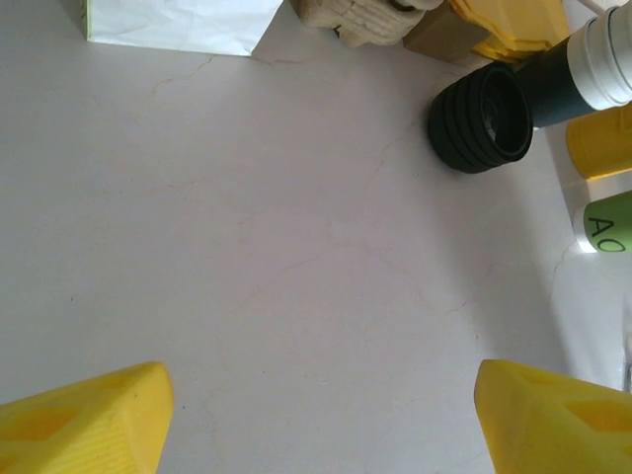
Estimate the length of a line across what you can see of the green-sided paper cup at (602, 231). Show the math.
Actual size ~ 6.3 cm
Endpoints: (602, 199), (602, 251)
Size in the image = 251 - 199 = 52 px
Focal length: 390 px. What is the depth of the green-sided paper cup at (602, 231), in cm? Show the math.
Depth = focal length * actual size / size in the image = 390 * 6.3 / 52 = 47.2 cm
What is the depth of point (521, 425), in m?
0.07
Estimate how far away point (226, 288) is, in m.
0.26
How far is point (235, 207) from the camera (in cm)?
27.1
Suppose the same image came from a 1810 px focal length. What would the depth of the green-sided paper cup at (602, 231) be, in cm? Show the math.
Depth = focal length * actual size / size in the image = 1810 * 6.3 / 52 = 219.3 cm
